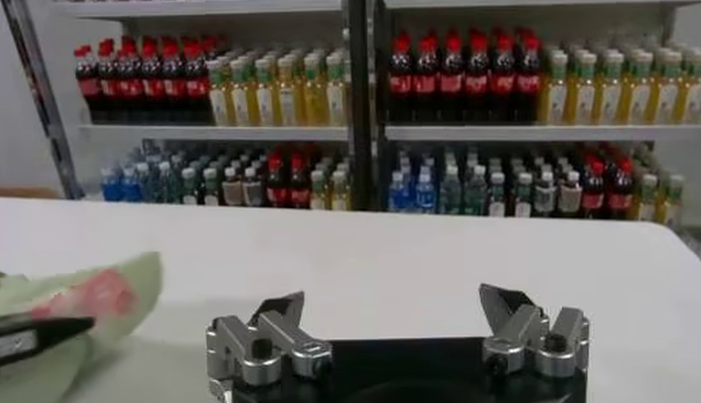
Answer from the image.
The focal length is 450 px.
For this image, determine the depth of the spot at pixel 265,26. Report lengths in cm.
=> 155.7 cm.
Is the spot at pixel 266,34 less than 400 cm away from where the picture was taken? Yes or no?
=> Yes.
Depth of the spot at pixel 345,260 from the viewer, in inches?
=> 20.5 in.
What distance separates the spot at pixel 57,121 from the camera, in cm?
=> 147.4 cm.
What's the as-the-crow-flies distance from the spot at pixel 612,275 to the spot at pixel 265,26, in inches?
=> 55.6 in.
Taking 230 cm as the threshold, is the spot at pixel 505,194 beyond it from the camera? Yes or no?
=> No.
